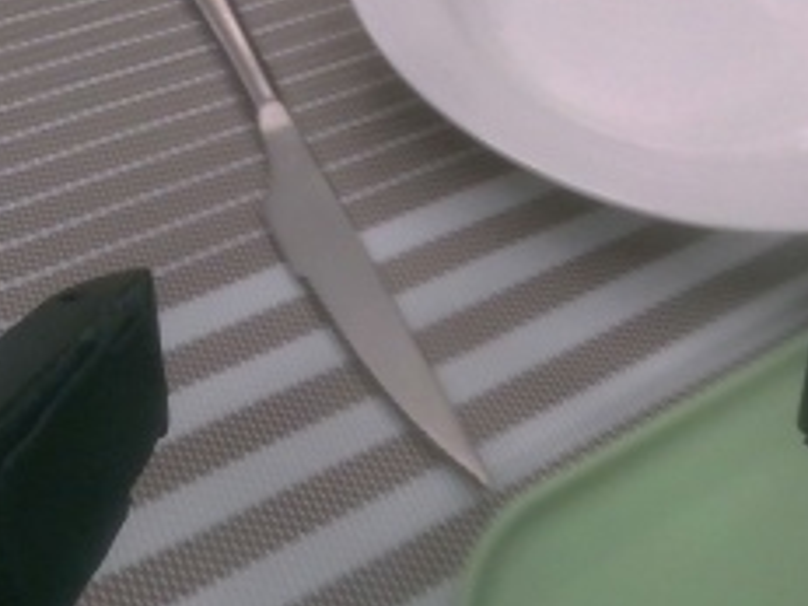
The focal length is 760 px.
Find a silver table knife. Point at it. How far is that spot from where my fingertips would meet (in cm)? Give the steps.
Where the fingertips would meet: at (470, 306), depth ≈ 11.4 cm
Silver table knife: at (320, 225), depth ≈ 21.0 cm
Ahead = object depth - fingertip depth = 21.0 - 11.4 = 9.6 cm
Right of the fingertips ≈ -3.3 cm
Down from the fingertips ≈ -1.6 cm
Straight-line distance = √(ahead² + right² + down²) = √(9.6² + (-3.3)² + (-1.6)²) = 10.3 cm
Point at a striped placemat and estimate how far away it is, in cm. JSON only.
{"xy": [99, 131], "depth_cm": 22.6}
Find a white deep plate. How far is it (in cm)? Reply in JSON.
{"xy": [687, 15], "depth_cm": 26.5}
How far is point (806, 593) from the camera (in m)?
0.165
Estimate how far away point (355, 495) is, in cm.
17.3
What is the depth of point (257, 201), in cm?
21.6
